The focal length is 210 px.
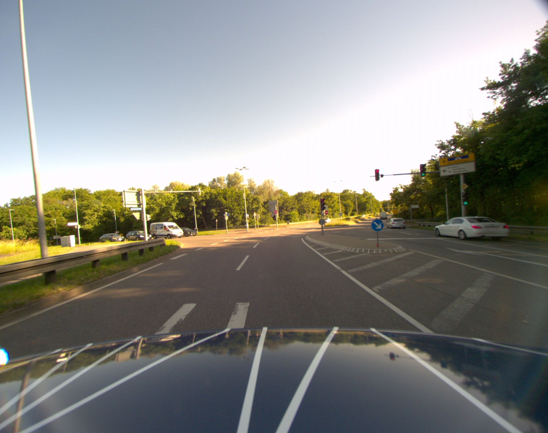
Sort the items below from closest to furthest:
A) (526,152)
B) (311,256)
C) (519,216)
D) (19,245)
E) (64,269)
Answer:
(64,269)
(311,256)
(526,152)
(19,245)
(519,216)

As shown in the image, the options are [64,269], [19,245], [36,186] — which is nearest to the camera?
[64,269]

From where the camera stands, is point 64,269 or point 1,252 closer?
point 64,269

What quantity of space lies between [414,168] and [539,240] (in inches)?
1317

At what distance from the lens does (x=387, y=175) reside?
20835 millimetres

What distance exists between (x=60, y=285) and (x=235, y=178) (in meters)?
74.1

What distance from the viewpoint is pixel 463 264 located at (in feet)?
24.5

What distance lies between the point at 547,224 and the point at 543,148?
7.89m

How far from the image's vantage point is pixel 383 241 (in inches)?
590

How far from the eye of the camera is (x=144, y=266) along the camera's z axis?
7.39m

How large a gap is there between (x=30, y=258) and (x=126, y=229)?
206 feet

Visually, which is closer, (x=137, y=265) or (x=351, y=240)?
(x=137, y=265)

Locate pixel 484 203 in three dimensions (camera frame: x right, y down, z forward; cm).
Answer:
(2062, -127, 2162)

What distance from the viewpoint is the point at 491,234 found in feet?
37.6

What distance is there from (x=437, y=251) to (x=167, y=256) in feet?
42.2

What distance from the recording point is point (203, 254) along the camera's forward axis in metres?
10.9

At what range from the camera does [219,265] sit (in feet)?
26.1

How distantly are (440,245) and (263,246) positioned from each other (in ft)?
33.6

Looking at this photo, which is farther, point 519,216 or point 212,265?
point 519,216

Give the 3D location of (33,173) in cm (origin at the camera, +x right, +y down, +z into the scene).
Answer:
(-692, -123, 574)

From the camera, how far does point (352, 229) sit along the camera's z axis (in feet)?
97.5

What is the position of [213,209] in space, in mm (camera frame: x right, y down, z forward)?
(-15864, -1713, 53450)

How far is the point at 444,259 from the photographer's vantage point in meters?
8.39
